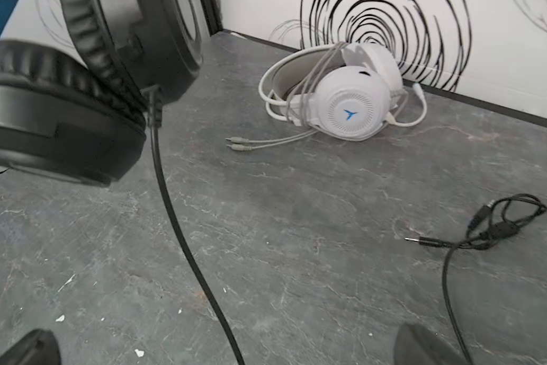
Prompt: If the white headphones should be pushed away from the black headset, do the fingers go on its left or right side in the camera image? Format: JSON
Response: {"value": "left"}

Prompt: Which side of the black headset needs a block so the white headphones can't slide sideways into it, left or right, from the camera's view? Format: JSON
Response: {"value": "right"}

